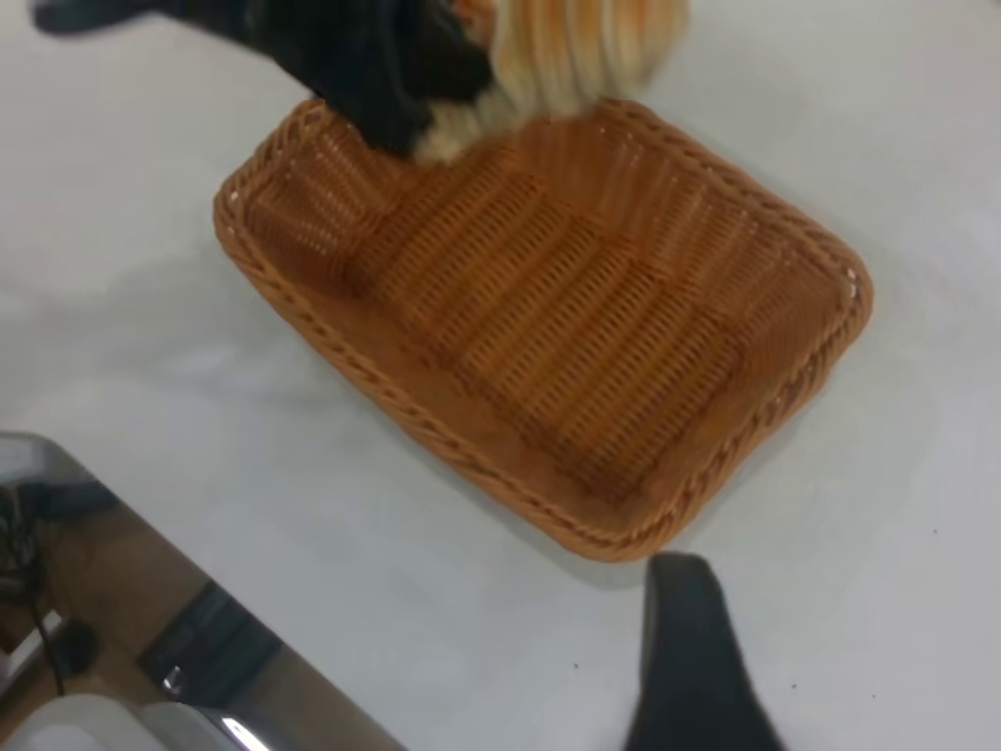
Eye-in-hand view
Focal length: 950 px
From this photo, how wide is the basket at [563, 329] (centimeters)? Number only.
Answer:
29.7
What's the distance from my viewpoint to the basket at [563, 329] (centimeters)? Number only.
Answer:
54.4
